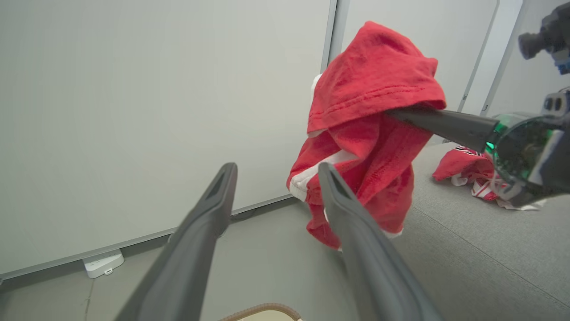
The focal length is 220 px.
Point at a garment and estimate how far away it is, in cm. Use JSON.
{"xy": [376, 79], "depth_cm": 16.6}
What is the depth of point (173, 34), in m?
0.490
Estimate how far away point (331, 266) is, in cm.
69.8
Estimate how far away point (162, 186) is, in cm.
61.7
